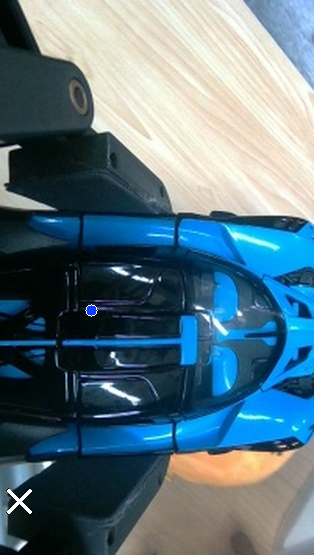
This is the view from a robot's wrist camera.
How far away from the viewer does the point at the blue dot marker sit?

2.9 inches

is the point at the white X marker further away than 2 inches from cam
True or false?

true

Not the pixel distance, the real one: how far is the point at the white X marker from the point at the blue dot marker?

1.7 inches

